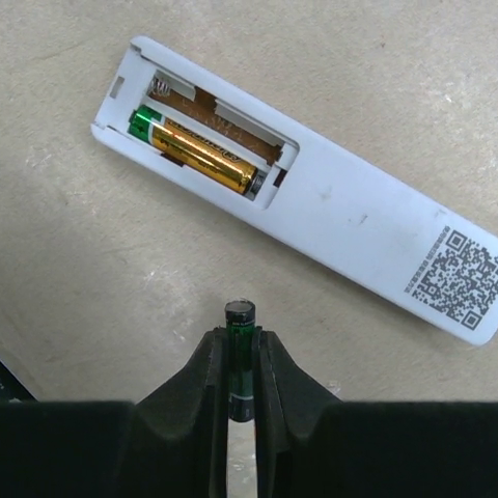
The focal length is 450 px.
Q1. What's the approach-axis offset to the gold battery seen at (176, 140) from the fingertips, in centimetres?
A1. roughly 4.1 cm

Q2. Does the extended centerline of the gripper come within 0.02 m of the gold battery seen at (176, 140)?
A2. no

